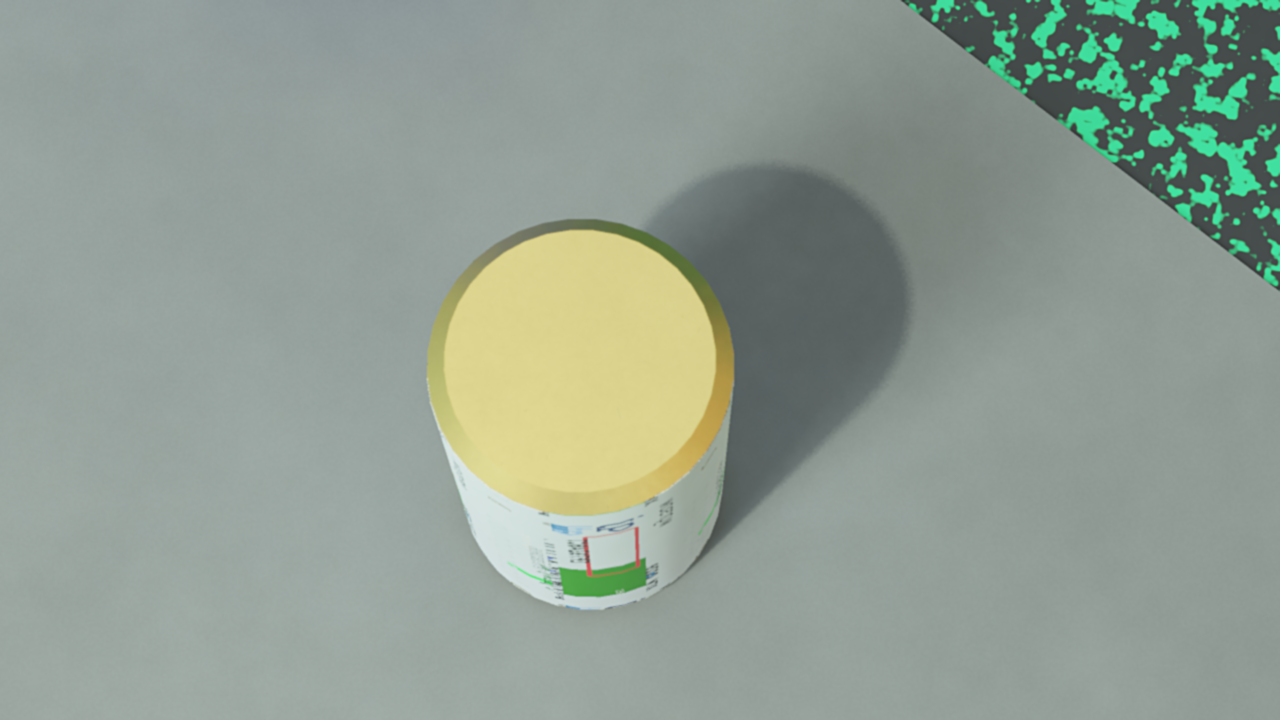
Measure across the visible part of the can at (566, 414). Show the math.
Physical size ≈ 6.3 cm
Edges: (434, 414), (729, 414)
Apparent size = 729 − 434 = 295 px
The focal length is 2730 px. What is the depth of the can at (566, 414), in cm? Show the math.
Distance = focal length × physical size ÷ apparent size = 2730 × 6.3 ÷ 295 = 58.3 cm
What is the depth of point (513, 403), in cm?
57.9
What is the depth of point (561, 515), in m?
0.578
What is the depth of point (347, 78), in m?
0.729
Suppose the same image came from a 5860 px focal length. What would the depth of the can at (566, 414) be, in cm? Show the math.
Distance = focal length × physical size ÷ apparent size = 5860 × 6.3 ÷ 295 = 125.1 cm
